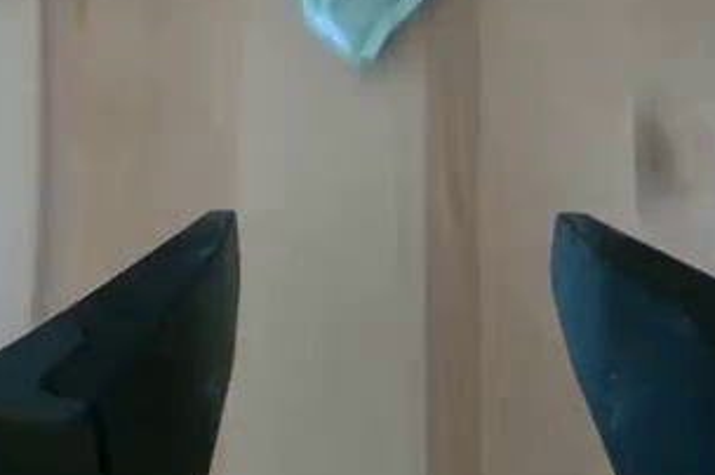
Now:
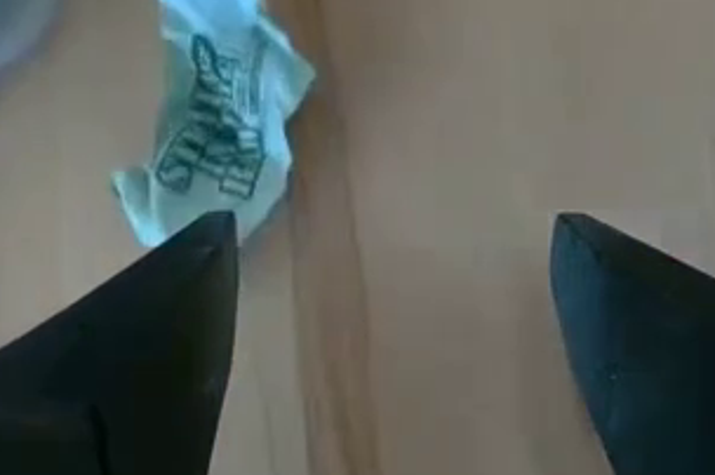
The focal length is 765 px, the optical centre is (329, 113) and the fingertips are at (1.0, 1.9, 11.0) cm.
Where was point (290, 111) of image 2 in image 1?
out of view
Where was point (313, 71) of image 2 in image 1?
out of view
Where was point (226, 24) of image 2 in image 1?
out of view
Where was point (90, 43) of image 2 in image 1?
out of view
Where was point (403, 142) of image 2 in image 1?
out of view
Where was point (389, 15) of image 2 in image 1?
out of view
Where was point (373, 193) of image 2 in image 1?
[497, 4]
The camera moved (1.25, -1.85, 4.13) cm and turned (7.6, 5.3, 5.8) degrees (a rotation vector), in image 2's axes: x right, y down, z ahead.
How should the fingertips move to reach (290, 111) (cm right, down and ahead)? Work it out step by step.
Match in image 1: out of view, so can't triangulate
Estimated depth: about 13.2 cm
Right of the camera = (x - centre x) * depth / focal length = (290 - 329) * 13.2 / 765 = -0.7 cm
Down from the camera = (y - centre y) * depth / focal length = (111 - 113) * 13.2 / 765 = 0.0 cm
Offset = (right, down, depth) - fingertips = (-0.7, 0.0, 13.2) - (1.0, 1.9, 11.0) = (-1.7, -1.9, 2.2) cm
Between the fingers? no
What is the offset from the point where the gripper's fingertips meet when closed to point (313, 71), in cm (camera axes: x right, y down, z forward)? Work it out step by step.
Match in image 1: out of view, so can't triangulate
Estimated depth: about 13.2 cm
Right of the camera = (x - centre x) * depth / focal length = (313 - 329) * 13.2 / 765 = -0.3 cm
Down from the camera = (y - centre y) * depth / focal length = (71 - 113) * 13.2 / 765 = -0.7 cm
Offset = (right, down, depth) - fingertips = (-0.3, -0.7, 13.2) - (1.0, 1.9, 11.0) = (-1.3, -2.6, 2.2) cm
Between the fingers? no
